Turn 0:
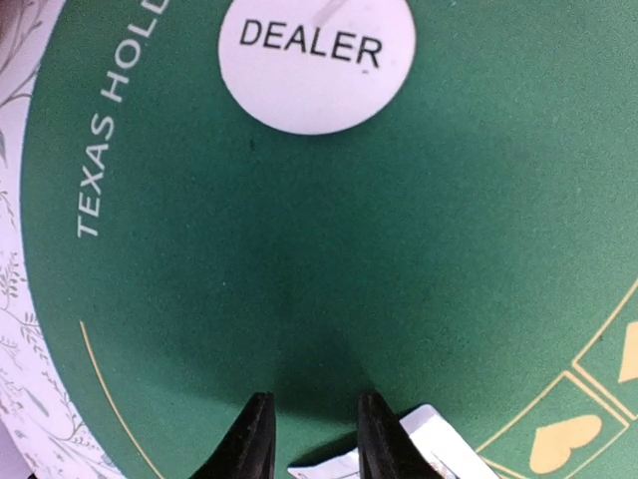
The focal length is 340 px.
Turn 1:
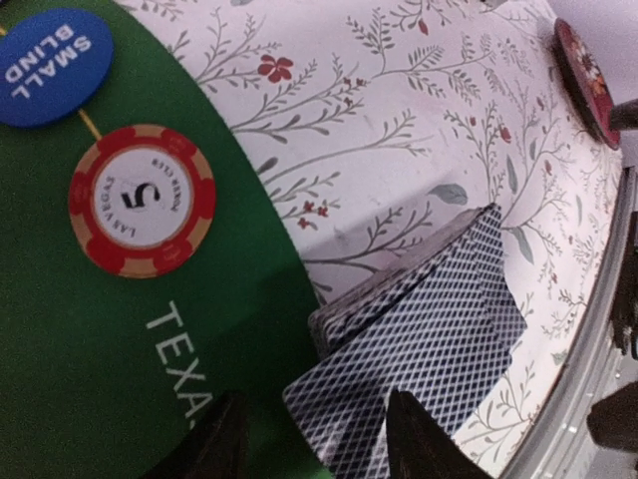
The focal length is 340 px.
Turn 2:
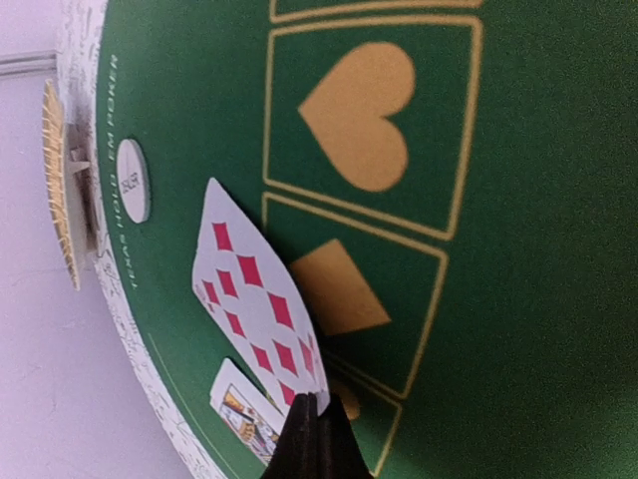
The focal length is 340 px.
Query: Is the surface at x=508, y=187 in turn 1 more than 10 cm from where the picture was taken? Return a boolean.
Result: True
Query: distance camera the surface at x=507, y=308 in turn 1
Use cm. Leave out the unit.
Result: 12.4
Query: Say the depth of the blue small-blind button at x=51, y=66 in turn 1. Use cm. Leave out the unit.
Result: 7.6
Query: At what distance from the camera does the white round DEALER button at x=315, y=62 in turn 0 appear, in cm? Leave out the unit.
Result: 7.1
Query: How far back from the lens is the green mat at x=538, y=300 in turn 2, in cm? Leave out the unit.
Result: 5.3
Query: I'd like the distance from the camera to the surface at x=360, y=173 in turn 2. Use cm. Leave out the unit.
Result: 7.4
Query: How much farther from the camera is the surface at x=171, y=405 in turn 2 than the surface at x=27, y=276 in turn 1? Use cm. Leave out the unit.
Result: 20.0
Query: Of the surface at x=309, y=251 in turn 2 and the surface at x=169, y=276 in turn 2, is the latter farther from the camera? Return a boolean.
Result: True
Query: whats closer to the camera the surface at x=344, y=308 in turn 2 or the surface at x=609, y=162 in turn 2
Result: surface at x=609, y=162 in turn 2
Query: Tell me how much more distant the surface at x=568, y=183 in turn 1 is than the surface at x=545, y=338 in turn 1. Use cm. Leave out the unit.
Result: 3.9
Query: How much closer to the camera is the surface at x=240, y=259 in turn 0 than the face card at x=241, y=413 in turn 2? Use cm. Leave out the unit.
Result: 5.1
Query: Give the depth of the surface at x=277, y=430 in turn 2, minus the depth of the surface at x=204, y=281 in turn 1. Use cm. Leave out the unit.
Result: 3.1
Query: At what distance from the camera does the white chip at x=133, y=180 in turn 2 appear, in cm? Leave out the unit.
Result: 16.2
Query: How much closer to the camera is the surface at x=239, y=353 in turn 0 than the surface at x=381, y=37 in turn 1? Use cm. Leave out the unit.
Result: 4.7
